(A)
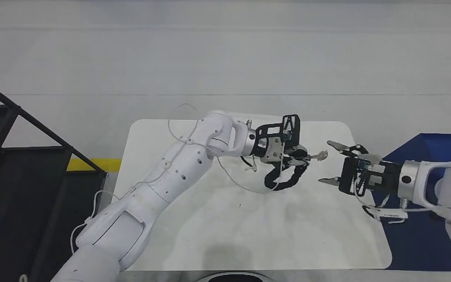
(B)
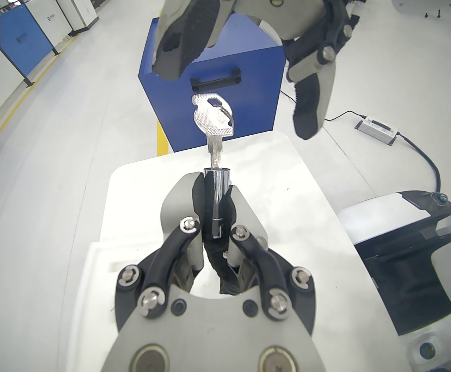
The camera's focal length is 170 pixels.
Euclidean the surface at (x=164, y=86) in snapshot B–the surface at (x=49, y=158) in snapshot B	191.3 cm
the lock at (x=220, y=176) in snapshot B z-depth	11.7 cm
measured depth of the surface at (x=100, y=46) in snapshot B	310.8 cm
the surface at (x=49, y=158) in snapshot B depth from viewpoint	160.3 cm
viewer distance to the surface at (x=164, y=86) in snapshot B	46.5 cm
